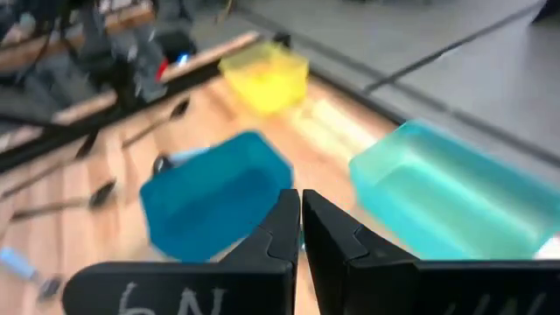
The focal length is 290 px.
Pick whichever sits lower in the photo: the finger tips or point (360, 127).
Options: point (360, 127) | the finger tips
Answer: the finger tips
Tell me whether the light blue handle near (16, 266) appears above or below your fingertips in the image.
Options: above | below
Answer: below
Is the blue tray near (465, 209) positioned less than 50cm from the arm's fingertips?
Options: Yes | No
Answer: Yes
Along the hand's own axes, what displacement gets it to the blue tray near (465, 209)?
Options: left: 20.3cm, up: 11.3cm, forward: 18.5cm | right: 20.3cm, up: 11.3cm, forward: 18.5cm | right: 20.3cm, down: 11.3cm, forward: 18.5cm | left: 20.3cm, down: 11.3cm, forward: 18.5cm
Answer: right: 20.3cm, down: 11.3cm, forward: 18.5cm
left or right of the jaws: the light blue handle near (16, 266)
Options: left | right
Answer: left
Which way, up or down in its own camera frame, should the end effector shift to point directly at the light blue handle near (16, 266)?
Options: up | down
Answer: down
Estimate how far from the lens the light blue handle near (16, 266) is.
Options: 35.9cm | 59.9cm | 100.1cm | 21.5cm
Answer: 35.9cm
